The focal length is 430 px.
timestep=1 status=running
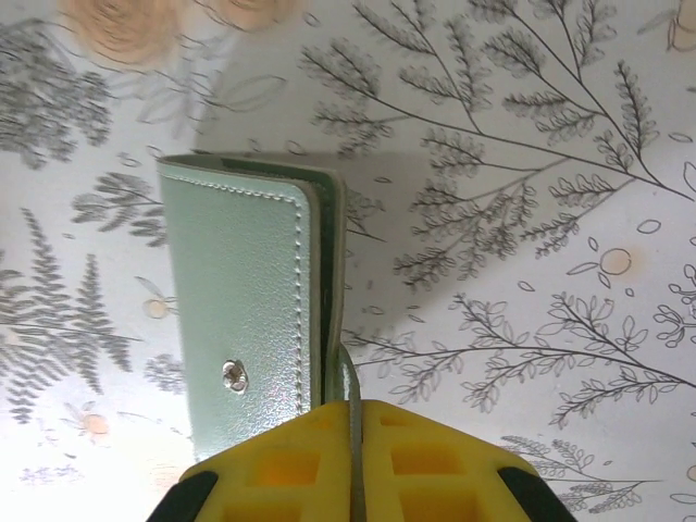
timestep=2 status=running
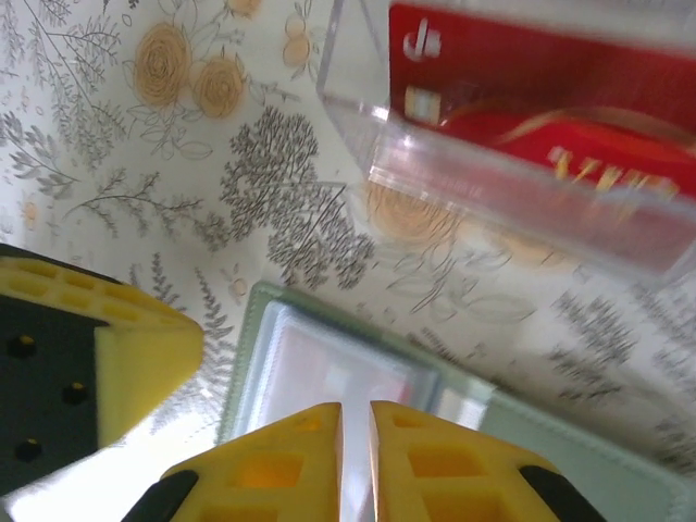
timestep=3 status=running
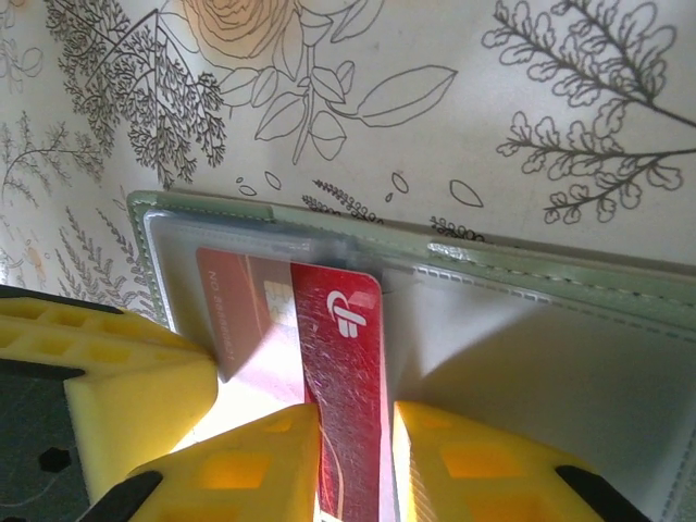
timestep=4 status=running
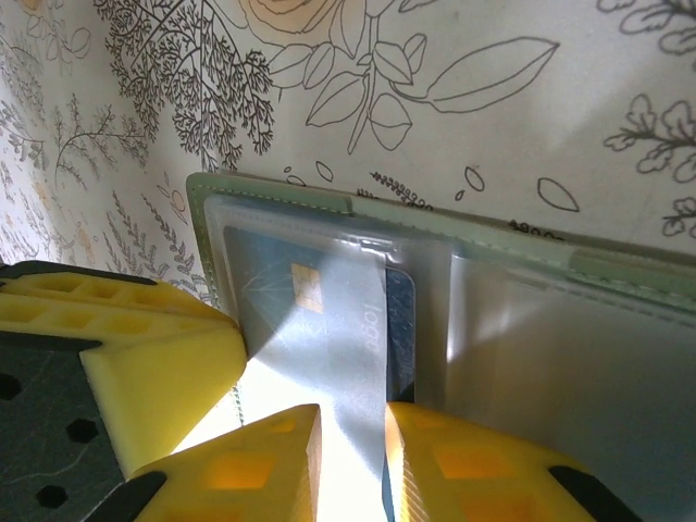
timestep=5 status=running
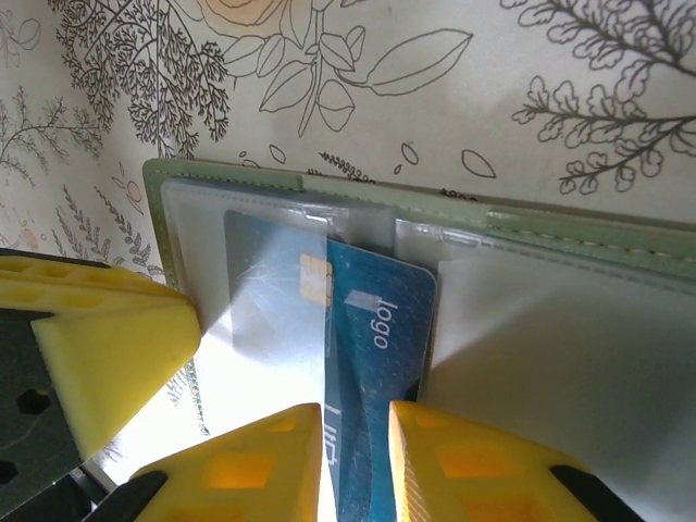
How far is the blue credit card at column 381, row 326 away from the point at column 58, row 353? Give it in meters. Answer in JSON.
{"answer_m": 0.071}

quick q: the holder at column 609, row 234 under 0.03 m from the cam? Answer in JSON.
{"answer": false}

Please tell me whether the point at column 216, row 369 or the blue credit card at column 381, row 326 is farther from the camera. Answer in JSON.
{"answer": "point at column 216, row 369"}

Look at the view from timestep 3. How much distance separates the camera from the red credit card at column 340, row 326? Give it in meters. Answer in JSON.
{"answer_m": 0.089}

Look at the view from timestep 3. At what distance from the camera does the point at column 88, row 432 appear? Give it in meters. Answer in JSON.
{"answer_m": 0.092}

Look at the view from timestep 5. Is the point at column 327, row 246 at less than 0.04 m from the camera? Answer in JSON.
{"answer": false}

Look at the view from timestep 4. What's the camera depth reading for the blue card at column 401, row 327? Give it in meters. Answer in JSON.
{"answer_m": 0.085}

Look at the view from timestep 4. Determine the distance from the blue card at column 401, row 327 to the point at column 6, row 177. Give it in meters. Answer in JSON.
{"answer_m": 0.354}

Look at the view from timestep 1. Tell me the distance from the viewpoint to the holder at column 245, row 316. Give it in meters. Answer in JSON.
{"answer_m": 0.129}

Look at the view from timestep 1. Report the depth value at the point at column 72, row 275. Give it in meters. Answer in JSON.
{"answer_m": 0.160}

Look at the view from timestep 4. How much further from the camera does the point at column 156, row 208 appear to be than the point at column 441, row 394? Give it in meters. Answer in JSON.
{"answer_m": 0.068}

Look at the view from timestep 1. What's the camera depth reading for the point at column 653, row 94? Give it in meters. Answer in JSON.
{"answer_m": 0.118}

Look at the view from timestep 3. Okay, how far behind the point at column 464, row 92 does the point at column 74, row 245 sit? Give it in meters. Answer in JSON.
{"answer_m": 0.120}

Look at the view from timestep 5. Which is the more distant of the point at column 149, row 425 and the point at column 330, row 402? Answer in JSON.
{"answer": "point at column 149, row 425"}

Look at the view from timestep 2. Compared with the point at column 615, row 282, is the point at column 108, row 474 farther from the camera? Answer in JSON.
{"answer": true}

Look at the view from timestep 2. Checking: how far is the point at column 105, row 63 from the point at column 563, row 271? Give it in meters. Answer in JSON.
{"answer_m": 0.245}

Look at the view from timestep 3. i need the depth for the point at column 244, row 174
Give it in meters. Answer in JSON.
{"answer_m": 0.108}

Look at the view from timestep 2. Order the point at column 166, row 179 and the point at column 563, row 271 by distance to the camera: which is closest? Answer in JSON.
{"answer": "point at column 563, row 271"}

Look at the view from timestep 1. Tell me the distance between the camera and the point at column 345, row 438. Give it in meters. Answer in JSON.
{"answer_m": 0.073}

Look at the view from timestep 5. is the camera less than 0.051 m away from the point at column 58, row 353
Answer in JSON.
{"answer": false}

